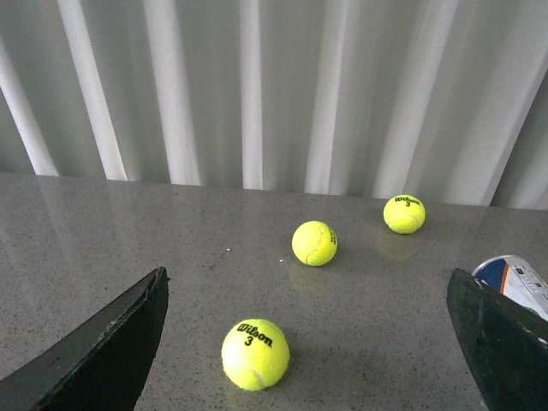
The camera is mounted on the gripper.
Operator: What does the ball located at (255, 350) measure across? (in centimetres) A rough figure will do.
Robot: The ball located at (255, 350) is roughly 7 centimetres across.
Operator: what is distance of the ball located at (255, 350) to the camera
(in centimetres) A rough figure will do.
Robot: The ball located at (255, 350) lies at roughly 32 centimetres from the camera.
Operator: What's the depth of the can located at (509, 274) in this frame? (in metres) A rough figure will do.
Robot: The distance from the camera to the can located at (509, 274) is 0.36 metres.
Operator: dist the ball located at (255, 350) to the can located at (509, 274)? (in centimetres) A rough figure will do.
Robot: The Euclidean distance from the ball located at (255, 350) to the can located at (509, 274) measures 28 centimetres.
